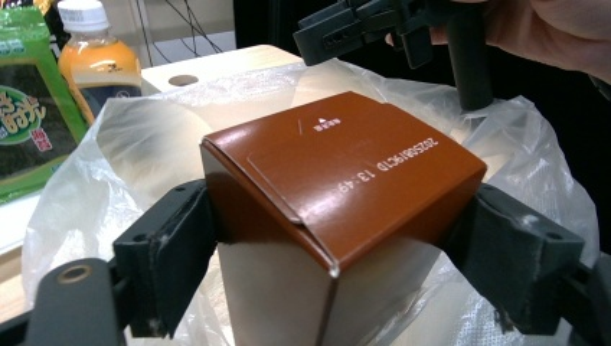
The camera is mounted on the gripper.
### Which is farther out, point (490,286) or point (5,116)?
Point (5,116)

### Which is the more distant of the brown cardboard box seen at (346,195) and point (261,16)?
Point (261,16)

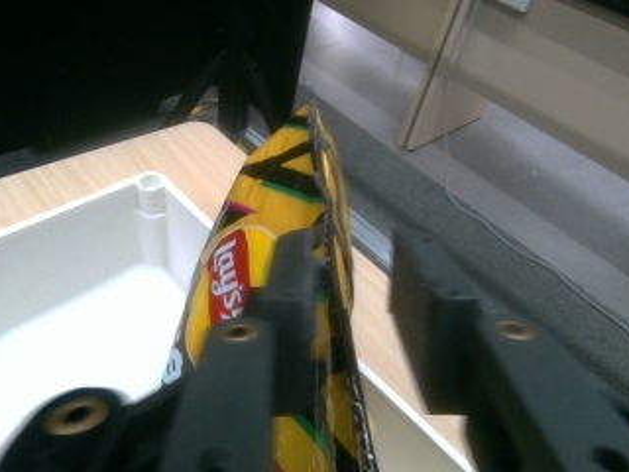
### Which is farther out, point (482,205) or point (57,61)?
Point (482,205)

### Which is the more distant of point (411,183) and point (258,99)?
Point (411,183)

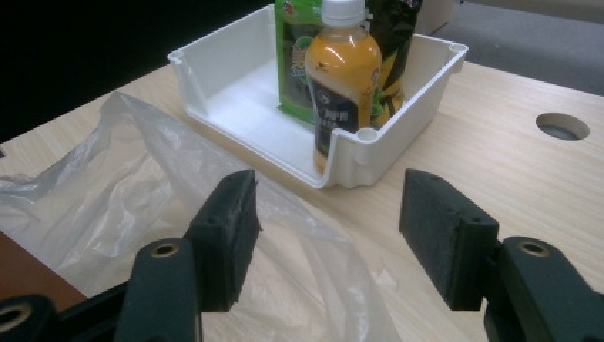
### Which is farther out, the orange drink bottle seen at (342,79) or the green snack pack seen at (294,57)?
The green snack pack

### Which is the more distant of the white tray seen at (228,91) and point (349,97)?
The white tray seen at (228,91)

